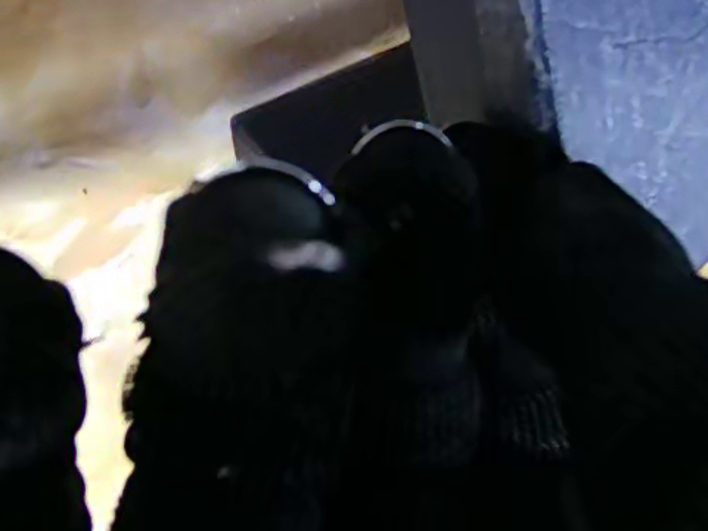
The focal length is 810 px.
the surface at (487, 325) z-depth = 0.100 metres
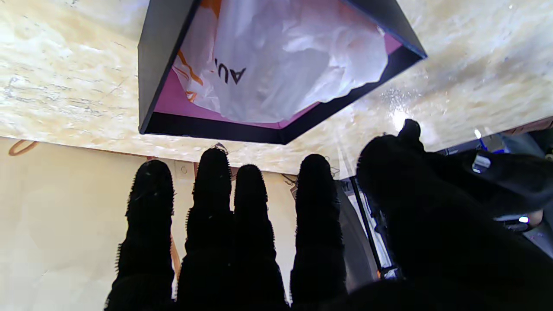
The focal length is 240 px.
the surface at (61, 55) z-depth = 0.178 metres
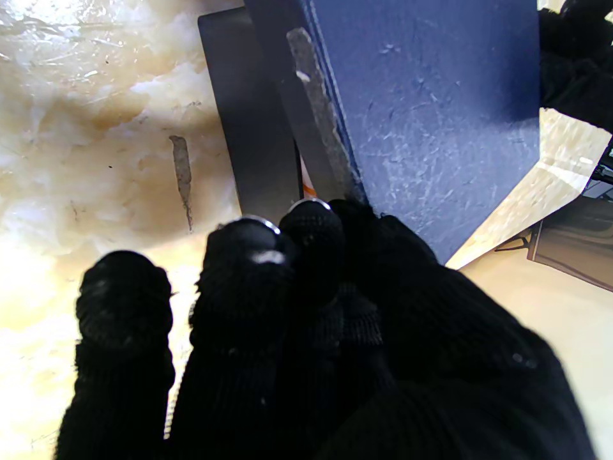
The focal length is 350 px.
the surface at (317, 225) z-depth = 0.088 metres
